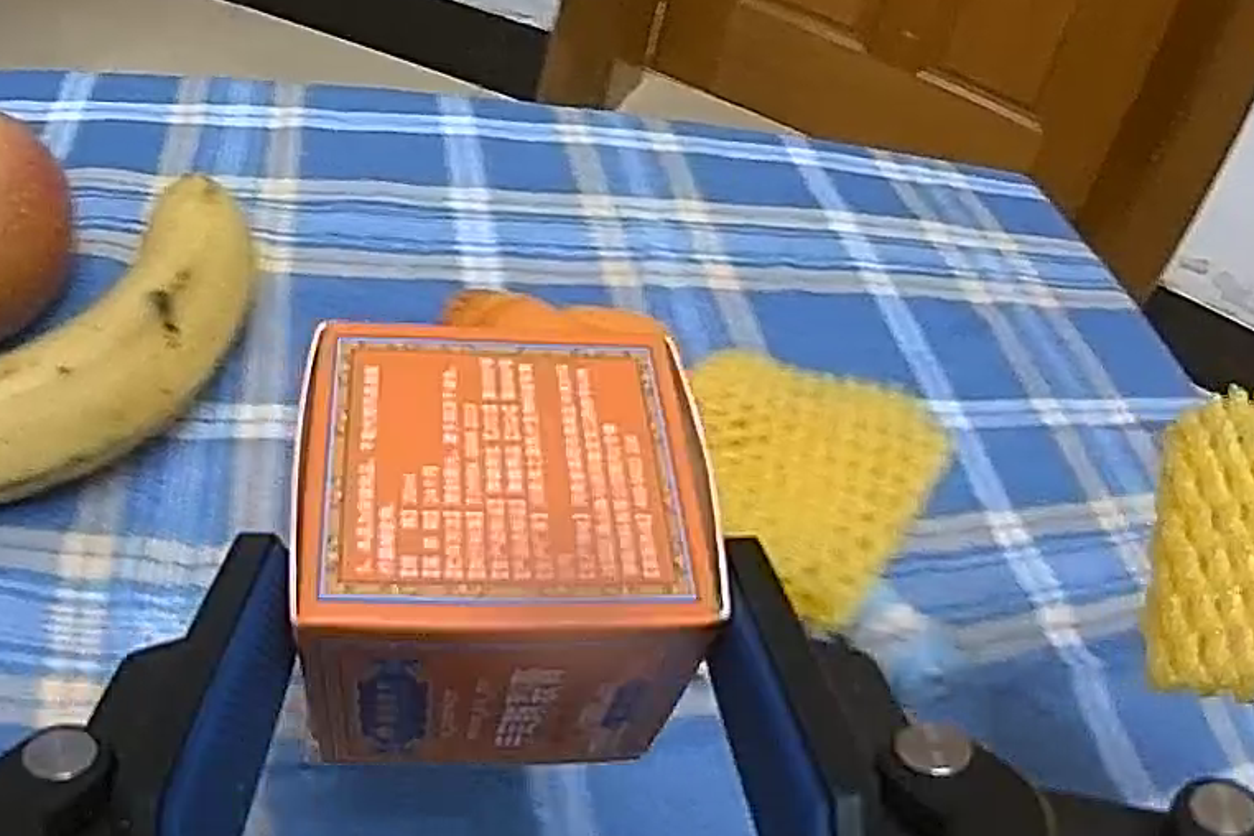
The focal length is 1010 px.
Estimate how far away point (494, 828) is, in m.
0.18
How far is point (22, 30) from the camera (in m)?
1.51
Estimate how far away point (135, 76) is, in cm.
37.5
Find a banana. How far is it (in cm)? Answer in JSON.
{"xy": [5, 427], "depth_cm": 20.3}
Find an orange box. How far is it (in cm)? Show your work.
Location: (507, 537)
Endpoints: (294, 540), (720, 547)
Span in the image = √((720 - 294)² + (547 - 540)²) = 426 px
Real span ≈ 4.7 cm
Distance = focal length × real span / span in the image = 1010 × 4.7 / 426 = 11.1 cm
